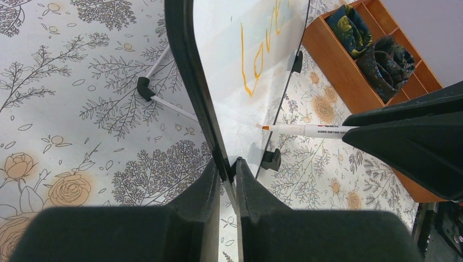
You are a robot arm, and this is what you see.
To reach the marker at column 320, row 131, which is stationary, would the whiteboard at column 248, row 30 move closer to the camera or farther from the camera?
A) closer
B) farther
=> B
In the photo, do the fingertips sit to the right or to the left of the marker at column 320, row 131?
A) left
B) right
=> A
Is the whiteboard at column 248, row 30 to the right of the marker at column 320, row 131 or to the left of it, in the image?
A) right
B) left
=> B
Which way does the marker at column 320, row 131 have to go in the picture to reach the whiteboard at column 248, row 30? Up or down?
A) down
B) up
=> B
